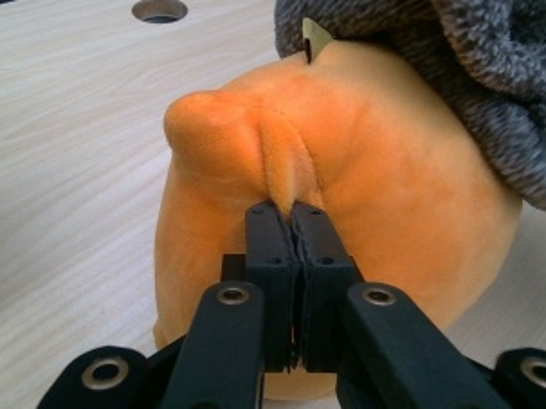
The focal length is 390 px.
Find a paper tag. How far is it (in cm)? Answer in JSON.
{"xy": [318, 38], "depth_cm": 11.8}
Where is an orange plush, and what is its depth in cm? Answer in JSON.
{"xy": [334, 134], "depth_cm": 11.3}
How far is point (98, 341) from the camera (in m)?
0.170
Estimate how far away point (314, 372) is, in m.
0.083
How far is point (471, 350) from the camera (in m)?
0.180
